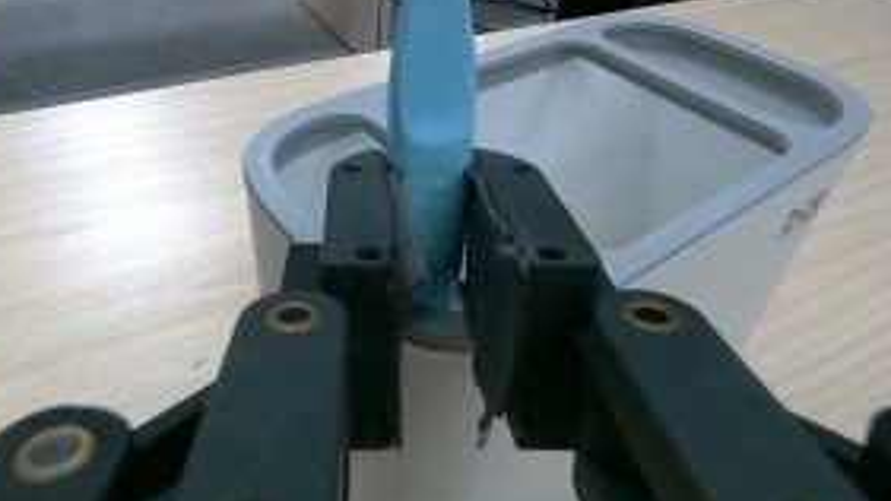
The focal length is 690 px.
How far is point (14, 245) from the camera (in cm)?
27.9
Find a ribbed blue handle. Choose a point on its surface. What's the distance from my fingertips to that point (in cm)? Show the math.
Where the fingertips would meet: at (436, 198), depth ≈ 11.2 cm
Ribbed blue handle: at (432, 84), depth ≈ 9.4 cm
Ahead = object depth - fingertip depth = 9.4 - 11.2 = -1.8 cm
Right of the fingertips ≈ -0.2 cm
Down from the fingertips ≈ -1.7 cm
Straight-line distance = √(ahead² + right² + down²) = √((-1.8)² + (-0.2)² + (-1.7)²) = 2.5 cm
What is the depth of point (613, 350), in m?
0.065
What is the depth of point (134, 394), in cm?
22.2
